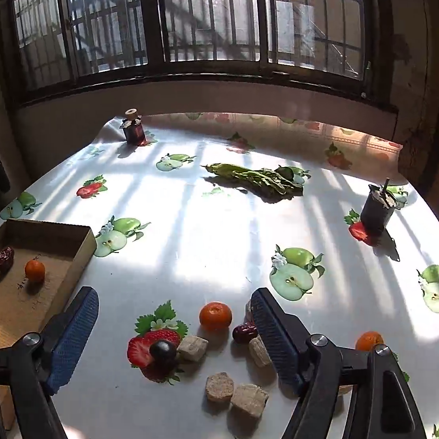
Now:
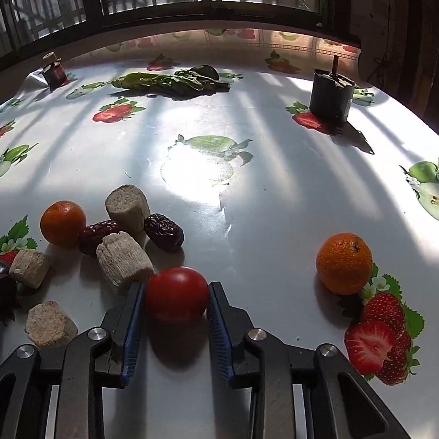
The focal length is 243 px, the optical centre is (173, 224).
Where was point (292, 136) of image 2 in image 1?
[349, 250]
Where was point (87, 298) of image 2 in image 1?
[237, 367]
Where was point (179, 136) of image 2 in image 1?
[277, 247]
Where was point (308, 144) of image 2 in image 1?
[359, 258]
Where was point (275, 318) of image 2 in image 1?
hidden
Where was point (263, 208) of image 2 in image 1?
[330, 311]
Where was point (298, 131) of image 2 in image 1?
[352, 245]
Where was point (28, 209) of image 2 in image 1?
[169, 295]
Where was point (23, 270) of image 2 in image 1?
[194, 352]
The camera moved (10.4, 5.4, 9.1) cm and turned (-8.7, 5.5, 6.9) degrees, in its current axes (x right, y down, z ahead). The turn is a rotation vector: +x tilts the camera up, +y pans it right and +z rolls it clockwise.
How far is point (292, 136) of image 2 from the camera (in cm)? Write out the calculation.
Match in image 1: (349, 250)
Lens distortion: too large to triangulate
Estimated depth ≈ 21.6 cm
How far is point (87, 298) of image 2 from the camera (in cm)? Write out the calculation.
Match in image 1: (237, 367)
Lens distortion: too large to triangulate
Estimated depth ≈ 13.0 cm
